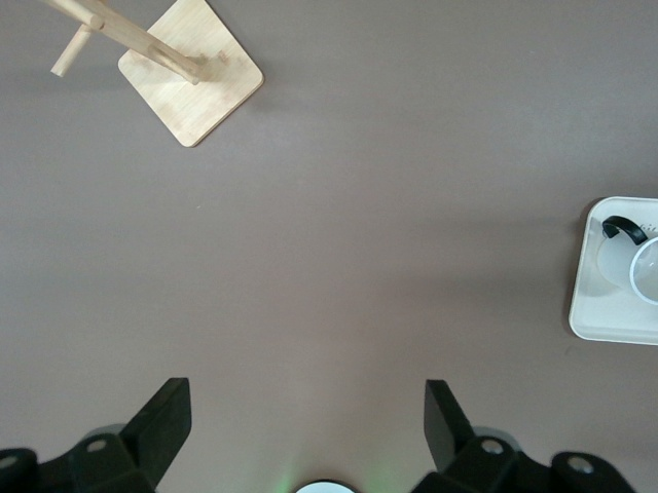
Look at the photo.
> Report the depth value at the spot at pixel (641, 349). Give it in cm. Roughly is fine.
Maybe 62cm.
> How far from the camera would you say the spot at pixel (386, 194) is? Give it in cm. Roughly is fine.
It's 60cm away.
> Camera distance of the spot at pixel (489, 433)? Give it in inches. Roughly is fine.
26in from the camera.
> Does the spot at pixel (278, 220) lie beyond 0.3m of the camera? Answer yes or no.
yes
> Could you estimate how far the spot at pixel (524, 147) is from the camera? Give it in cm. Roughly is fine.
Depth: 57cm.
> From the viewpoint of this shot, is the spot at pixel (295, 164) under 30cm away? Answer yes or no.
no
